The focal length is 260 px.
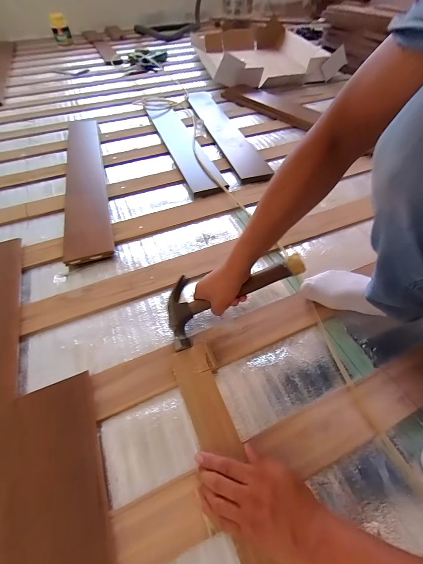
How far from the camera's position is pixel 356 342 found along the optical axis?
1.709 feet

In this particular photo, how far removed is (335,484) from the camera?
385 millimetres

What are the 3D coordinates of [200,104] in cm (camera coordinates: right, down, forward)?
(-5.6, -88.5, 130.1)

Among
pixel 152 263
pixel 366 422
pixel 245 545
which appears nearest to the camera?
pixel 245 545

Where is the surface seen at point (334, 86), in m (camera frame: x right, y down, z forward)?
(0.688, -1.093, 1.460)

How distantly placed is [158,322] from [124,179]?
59.9 centimetres

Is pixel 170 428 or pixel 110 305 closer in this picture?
pixel 170 428

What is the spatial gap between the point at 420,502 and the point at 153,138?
1.30 m

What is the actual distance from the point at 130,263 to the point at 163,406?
0.37 metres

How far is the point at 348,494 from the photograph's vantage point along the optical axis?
377 mm

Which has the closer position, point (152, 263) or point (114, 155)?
point (152, 263)

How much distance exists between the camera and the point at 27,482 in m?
0.39

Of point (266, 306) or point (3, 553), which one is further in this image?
point (266, 306)

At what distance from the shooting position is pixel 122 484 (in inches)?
15.29

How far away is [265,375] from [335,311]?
8.54 inches

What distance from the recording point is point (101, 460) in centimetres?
41.0

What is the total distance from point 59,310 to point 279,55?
8.012 ft

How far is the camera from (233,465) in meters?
0.36

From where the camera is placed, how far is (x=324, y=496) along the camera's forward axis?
0.38m

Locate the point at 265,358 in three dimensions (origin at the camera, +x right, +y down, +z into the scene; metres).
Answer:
(0.104, 0.148, 0.505)

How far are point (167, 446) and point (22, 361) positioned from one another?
32.9 cm

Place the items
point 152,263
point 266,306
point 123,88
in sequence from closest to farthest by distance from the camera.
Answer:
point 266,306, point 152,263, point 123,88

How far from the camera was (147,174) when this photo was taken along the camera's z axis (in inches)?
37.11
